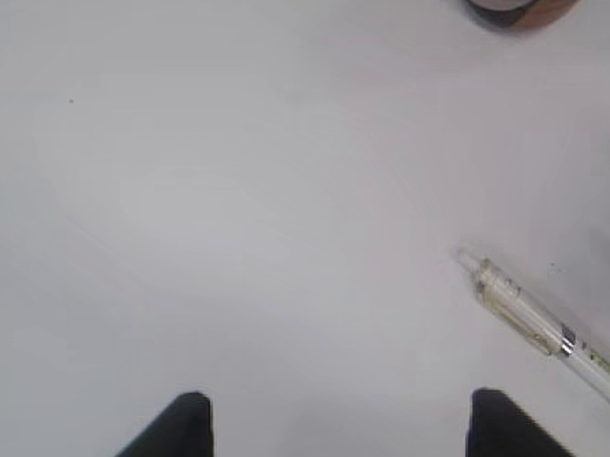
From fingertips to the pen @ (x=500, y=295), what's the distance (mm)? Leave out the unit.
177
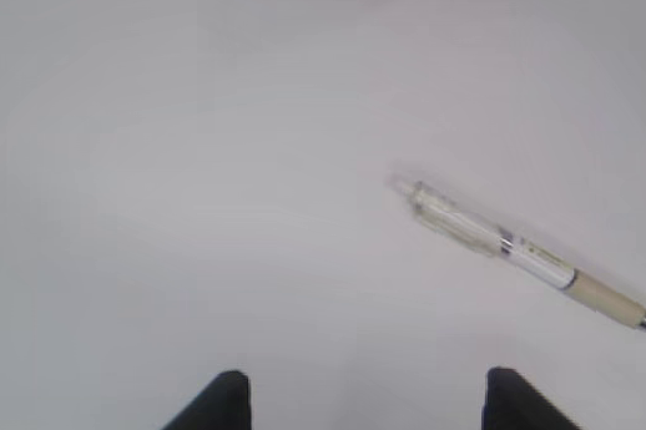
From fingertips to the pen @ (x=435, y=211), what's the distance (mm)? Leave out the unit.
165
